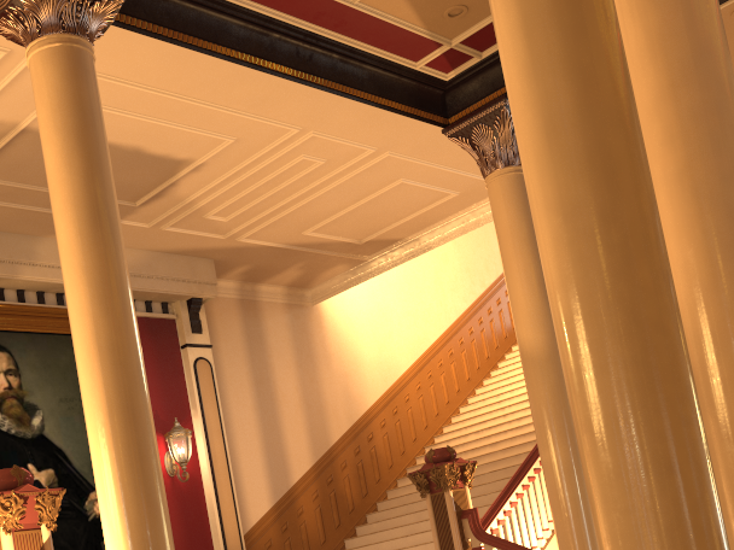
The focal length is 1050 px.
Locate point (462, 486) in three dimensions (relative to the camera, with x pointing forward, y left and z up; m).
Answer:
(9.34, -0.89, -1.89)

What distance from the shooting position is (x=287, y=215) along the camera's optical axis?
38.6ft

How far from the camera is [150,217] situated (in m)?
11.1

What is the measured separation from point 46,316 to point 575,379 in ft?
29.4

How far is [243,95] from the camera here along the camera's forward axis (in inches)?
357

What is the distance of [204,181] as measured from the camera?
10495mm

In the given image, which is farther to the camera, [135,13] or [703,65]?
[135,13]

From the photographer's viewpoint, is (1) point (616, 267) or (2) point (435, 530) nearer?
(1) point (616, 267)

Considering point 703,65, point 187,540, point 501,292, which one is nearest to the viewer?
point 703,65

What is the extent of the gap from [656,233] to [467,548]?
657cm

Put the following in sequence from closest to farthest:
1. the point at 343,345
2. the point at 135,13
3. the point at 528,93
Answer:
the point at 528,93
the point at 135,13
the point at 343,345

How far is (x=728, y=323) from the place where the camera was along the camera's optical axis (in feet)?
11.6

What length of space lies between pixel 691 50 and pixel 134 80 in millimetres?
5543

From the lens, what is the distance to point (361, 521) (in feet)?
45.3

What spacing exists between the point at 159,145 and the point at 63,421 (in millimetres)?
3127

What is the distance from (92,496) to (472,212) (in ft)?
17.9

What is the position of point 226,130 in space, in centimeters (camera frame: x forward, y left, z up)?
(959, 125, 121)

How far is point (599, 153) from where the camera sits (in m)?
3.05

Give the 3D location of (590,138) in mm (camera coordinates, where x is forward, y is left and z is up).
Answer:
(3059, -613, 366)

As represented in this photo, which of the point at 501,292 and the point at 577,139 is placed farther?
the point at 501,292

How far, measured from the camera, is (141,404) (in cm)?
549

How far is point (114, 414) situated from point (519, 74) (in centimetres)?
306

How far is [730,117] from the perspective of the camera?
12.3 feet
